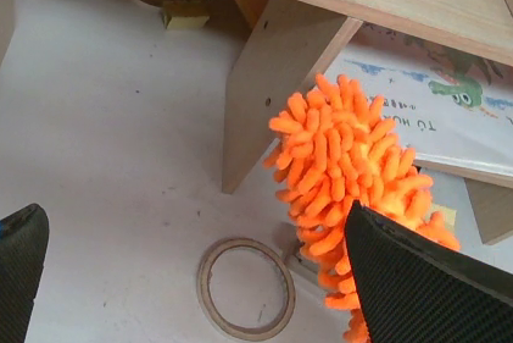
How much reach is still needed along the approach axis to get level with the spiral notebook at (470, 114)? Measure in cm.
approximately 23.1 cm
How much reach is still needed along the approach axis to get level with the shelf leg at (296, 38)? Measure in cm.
approximately 23.3 cm
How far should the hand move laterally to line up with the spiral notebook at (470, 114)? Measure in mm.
right: 253 mm
